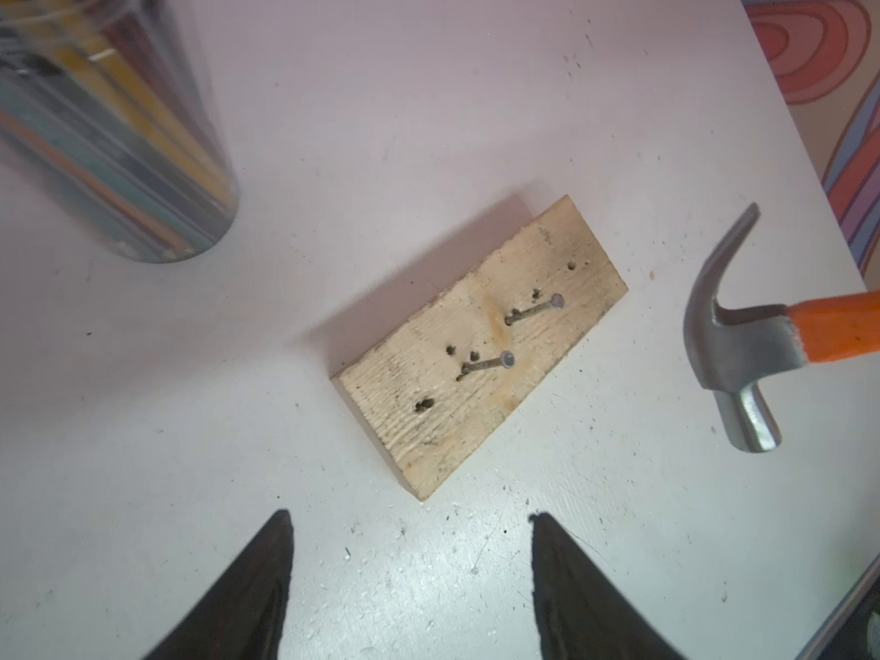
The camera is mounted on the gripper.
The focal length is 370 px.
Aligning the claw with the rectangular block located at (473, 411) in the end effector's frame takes 3.8 cm to the right and 5.0 cm down.
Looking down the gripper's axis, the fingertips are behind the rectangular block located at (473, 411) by 10.7 cm.
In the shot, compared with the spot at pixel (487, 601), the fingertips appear higher.
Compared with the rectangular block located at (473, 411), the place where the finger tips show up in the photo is lower.
